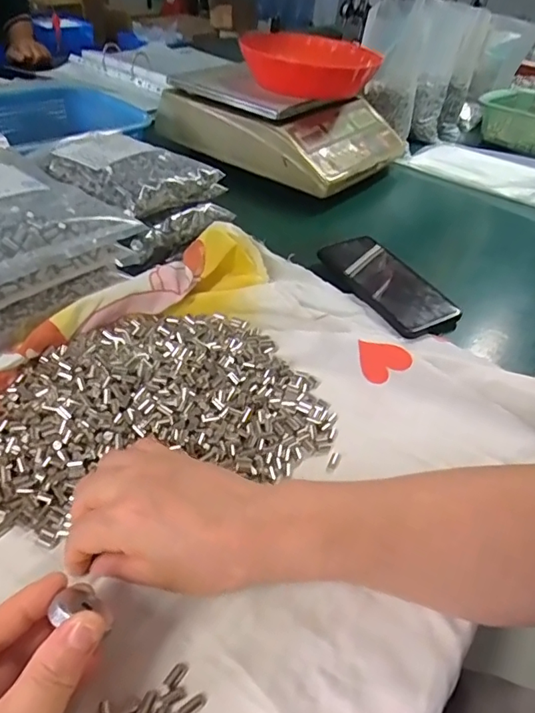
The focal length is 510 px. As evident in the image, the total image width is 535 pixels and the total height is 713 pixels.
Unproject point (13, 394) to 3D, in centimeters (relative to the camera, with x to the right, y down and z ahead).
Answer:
(-18.9, 2.8, 37.9)

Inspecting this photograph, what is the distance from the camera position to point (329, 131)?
2.399ft

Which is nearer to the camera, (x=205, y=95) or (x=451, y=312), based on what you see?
(x=451, y=312)

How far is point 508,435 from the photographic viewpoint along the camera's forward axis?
0.405m

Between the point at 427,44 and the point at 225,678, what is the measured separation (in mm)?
997

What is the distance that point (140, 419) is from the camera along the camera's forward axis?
35.6 cm

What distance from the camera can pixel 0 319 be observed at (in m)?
0.398

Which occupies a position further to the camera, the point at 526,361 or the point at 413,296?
the point at 413,296

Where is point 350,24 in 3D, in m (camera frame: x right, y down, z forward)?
(0.232, -0.929, 1.425)

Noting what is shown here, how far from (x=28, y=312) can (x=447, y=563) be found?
353mm

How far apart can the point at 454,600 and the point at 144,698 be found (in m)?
0.165

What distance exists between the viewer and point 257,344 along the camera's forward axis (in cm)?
46.2

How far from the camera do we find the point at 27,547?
11.94 inches

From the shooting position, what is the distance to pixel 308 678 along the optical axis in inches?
10.39

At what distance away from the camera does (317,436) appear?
38.6 centimetres

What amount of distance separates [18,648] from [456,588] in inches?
8.47

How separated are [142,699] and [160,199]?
1.346ft

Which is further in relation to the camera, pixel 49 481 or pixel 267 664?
pixel 49 481

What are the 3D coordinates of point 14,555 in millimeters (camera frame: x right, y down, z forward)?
(-148, 116, 298)

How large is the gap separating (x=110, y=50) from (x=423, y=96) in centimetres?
62.8

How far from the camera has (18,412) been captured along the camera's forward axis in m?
0.362

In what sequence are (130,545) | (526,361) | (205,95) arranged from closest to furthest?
1. (130,545)
2. (526,361)
3. (205,95)

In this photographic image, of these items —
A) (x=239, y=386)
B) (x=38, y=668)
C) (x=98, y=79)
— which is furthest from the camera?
(x=98, y=79)
